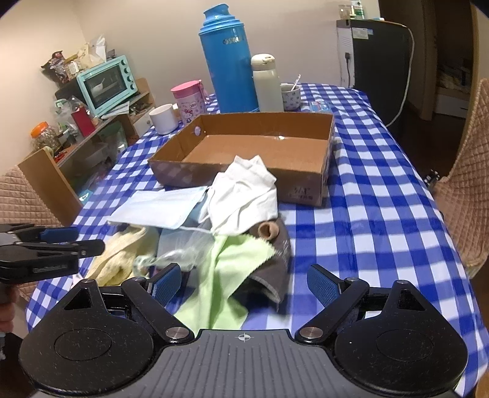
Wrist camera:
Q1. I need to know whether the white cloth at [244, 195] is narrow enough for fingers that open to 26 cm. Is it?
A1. yep

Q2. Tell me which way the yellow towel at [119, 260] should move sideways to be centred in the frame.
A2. right

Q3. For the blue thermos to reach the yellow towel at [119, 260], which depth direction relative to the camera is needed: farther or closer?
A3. closer

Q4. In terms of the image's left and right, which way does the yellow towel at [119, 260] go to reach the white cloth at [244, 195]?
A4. right

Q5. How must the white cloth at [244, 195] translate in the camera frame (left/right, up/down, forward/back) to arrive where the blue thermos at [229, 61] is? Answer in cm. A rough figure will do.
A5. left 4 cm, up 37 cm, forward 20 cm

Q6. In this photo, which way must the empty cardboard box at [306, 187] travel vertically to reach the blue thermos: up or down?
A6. up

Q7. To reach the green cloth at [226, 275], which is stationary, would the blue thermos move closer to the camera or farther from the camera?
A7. closer

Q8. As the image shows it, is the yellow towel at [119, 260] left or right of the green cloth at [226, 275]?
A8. left

